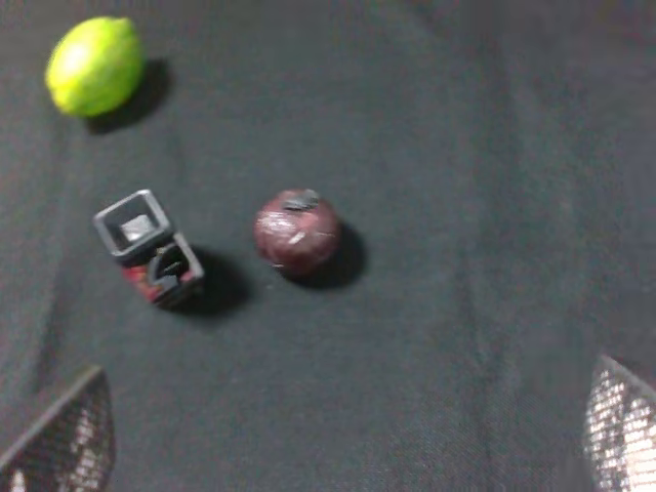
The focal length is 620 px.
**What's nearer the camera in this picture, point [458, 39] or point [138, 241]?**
Point [138, 241].

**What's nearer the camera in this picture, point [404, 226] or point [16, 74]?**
Point [404, 226].

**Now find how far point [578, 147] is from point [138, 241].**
335 mm.

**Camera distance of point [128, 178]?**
498 mm.

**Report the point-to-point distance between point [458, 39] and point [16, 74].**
389 mm.

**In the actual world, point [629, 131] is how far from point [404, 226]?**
195 mm.

